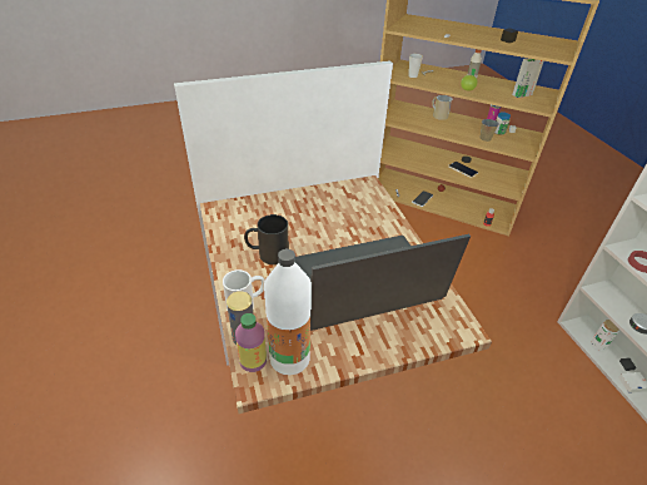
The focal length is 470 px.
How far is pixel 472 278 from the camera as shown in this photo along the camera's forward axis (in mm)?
2445

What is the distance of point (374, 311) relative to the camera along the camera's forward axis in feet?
3.63

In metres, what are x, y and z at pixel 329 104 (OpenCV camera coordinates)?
(0.019, -0.398, 1.343)

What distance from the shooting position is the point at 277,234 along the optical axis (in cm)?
117.1

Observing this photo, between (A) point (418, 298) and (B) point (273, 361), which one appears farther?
(A) point (418, 298)

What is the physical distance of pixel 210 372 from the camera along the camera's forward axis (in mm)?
1987

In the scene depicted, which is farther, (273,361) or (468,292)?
(468,292)

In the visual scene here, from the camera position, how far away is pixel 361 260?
3.094ft

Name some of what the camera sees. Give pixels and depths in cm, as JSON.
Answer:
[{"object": "mug", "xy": [270, 241], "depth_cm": 118.2}, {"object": "bottle", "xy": [288, 315], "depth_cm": 86.4}, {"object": "laptop", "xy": [378, 277], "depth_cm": 100.9}]

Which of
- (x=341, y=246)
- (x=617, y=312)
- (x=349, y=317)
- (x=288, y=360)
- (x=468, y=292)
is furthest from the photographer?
(x=468, y=292)

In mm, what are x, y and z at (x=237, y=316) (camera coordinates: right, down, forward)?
(-179, 153, 968)

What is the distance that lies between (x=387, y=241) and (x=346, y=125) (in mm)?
379

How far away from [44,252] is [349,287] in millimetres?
2167

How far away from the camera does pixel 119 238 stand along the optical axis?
259.4 centimetres

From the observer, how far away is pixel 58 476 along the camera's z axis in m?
1.66

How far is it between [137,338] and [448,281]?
60.93 inches

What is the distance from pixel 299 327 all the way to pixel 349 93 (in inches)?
29.44

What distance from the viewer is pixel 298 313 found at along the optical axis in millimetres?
870
